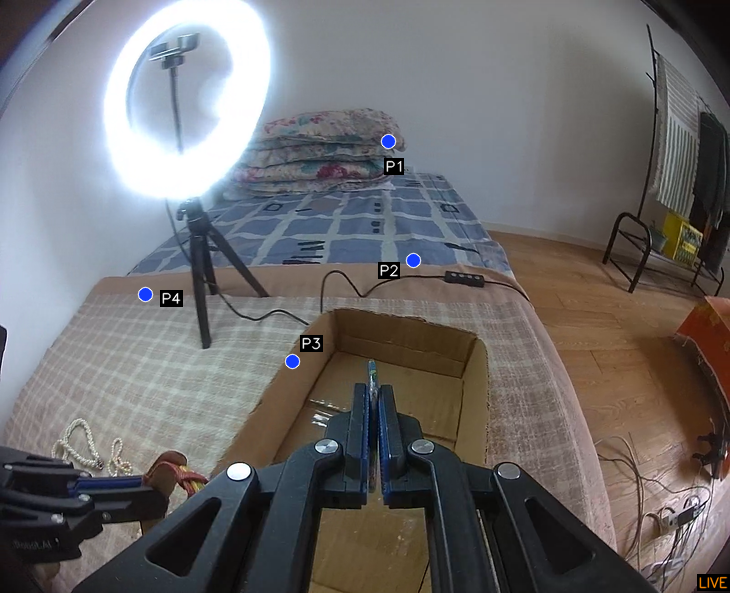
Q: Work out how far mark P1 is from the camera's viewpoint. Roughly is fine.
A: around 83 centimetres
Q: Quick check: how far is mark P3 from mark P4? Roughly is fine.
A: around 45 centimetres
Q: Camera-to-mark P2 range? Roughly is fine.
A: around 55 centimetres
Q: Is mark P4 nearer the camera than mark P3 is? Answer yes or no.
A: no
